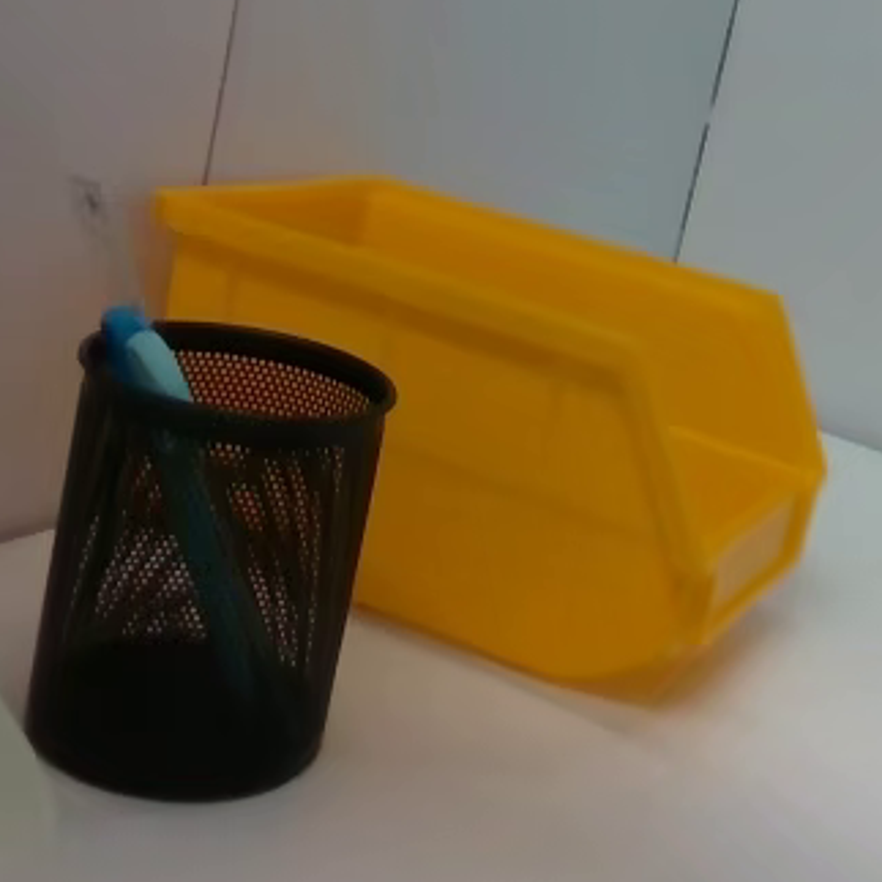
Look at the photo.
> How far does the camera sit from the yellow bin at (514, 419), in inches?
20.5 inches
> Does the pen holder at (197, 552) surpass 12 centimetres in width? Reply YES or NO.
NO
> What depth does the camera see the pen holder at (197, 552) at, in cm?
41.3 centimetres
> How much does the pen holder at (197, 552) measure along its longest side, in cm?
12.9 centimetres
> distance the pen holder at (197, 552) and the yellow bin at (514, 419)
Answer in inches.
5.1 inches
